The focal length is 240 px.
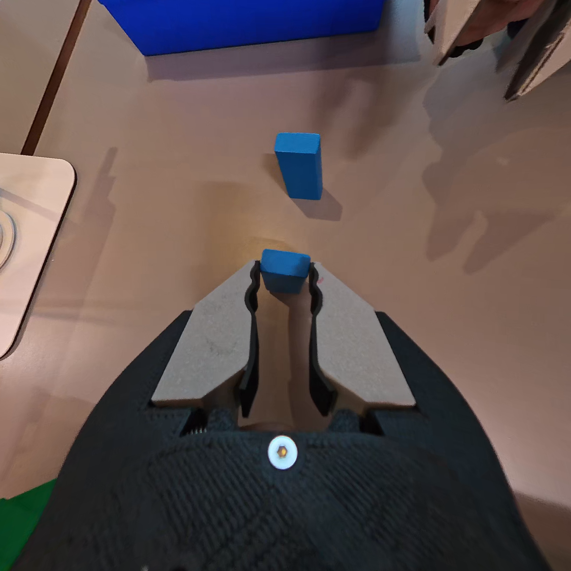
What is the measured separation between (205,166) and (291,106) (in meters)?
0.10

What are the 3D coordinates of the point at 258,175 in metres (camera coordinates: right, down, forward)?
(-0.026, -0.106, 0.230)

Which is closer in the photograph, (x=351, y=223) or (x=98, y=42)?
(x=351, y=223)

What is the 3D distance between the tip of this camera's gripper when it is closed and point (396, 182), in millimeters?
133

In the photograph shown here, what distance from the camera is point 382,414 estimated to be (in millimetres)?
61

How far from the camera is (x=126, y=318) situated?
0.23 metres

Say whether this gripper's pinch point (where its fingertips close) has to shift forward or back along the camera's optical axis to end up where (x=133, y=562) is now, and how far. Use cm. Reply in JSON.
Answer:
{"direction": "back", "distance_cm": 11.5}

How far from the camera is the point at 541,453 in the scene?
0.512 ft

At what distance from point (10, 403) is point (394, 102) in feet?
1.51

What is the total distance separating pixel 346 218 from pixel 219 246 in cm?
11.8

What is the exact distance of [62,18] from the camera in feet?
1.06

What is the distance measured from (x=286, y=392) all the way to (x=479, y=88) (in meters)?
0.31

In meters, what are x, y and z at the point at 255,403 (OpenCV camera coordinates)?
(-0.025, 0.095, 0.193)

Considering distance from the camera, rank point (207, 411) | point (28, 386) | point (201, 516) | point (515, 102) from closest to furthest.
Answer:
1. point (201, 516)
2. point (207, 411)
3. point (515, 102)
4. point (28, 386)

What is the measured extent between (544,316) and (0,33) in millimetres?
723

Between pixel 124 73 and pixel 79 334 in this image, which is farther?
pixel 124 73

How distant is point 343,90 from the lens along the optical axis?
232mm

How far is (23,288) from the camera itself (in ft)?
0.81

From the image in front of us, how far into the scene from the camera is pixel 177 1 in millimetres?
226

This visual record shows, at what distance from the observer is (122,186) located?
0.26m

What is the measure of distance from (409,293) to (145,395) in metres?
0.18

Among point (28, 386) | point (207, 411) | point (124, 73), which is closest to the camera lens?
point (207, 411)

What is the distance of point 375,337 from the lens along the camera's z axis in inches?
3.25

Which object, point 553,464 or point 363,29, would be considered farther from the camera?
point 363,29

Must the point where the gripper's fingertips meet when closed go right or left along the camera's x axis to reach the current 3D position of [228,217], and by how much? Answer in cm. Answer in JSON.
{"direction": "left", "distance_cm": 5.4}

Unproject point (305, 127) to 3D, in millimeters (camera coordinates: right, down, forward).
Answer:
(20, -153, 231)

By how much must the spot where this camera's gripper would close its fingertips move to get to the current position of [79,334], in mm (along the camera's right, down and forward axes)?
(-198, 61, 78)
